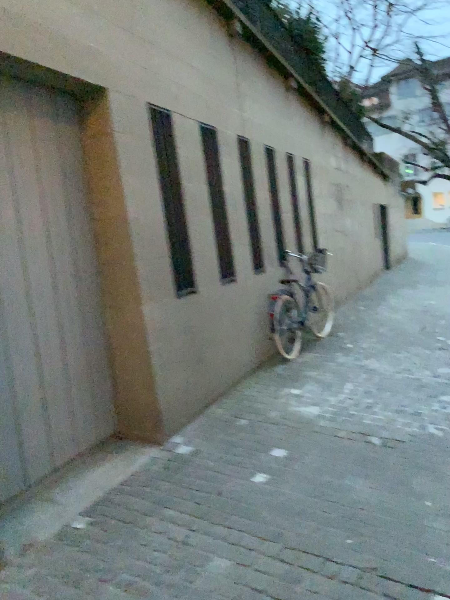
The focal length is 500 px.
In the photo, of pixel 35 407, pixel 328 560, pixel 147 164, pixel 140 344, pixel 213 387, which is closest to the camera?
pixel 328 560

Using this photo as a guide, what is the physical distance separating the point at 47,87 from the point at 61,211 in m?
0.75

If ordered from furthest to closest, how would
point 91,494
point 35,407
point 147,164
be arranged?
1. point 147,164
2. point 35,407
3. point 91,494

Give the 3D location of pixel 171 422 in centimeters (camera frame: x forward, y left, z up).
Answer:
(365, 39, -94)

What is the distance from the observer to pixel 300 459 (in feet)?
9.69

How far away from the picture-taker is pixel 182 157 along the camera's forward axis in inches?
163

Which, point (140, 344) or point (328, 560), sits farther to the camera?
point (140, 344)

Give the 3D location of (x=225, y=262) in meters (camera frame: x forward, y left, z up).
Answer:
(4.84, -0.01, 0.30)

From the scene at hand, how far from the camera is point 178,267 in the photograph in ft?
13.0

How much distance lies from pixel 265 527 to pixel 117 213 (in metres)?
2.07

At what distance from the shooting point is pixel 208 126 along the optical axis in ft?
15.3

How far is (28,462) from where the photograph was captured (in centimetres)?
285

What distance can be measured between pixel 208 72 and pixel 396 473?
3.82 m

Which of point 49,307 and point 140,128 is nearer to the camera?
point 49,307

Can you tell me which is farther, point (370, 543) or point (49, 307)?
point (49, 307)

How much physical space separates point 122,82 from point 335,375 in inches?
117

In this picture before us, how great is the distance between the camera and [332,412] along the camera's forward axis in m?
3.62

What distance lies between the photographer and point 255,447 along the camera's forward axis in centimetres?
316

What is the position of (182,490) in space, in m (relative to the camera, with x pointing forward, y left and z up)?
(2.70, 0.22, -1.07)

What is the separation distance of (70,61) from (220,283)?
7.66ft

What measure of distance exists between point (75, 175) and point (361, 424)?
2538 millimetres

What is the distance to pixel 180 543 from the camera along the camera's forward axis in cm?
224

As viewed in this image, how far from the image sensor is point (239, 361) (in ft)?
15.9
